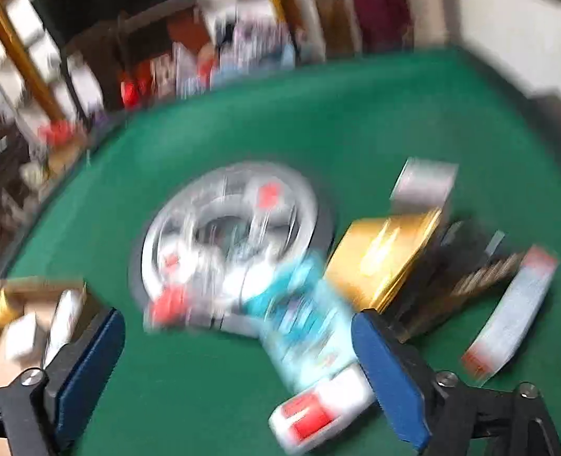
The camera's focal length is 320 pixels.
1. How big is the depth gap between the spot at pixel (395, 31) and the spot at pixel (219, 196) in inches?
In this image, the spot at pixel (395, 31) is behind the spot at pixel (219, 196) by roughly 23.9 in.
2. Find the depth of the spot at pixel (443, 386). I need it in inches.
The spot at pixel (443, 386) appears at a camera distance of 2.7 in.
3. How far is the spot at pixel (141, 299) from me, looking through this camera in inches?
Looking through the camera, the spot at pixel (141, 299) is about 11.9 in away.
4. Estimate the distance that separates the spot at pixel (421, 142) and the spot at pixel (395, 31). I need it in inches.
Measured in 3D, the distance from the spot at pixel (421, 142) to the spot at pixel (395, 31) is 36.5 in.
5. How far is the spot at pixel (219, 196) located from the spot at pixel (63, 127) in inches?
The spot at pixel (219, 196) and the spot at pixel (63, 127) sit about 109.4 in from each other.
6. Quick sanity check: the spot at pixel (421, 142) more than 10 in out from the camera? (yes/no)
yes
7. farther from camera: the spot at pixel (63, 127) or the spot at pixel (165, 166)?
Comparing how far the spot at pixel (63, 127) and the spot at pixel (165, 166) are from the camera, the farther is the spot at pixel (63, 127).
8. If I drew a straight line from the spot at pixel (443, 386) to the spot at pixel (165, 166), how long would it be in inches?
The distance separating the spot at pixel (443, 386) and the spot at pixel (165, 166) is roughly 18.9 in.
